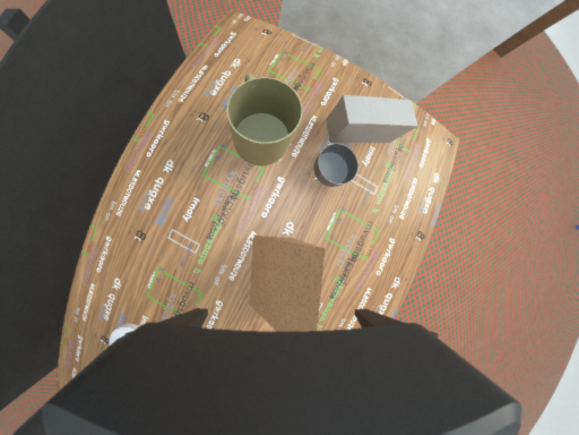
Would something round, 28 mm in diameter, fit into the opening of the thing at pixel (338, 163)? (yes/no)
Yes.
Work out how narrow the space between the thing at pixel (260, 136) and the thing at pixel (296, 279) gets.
~104 mm.
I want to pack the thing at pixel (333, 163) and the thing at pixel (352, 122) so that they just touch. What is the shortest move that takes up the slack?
~12 mm.
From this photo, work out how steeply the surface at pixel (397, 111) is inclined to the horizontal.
~0°.
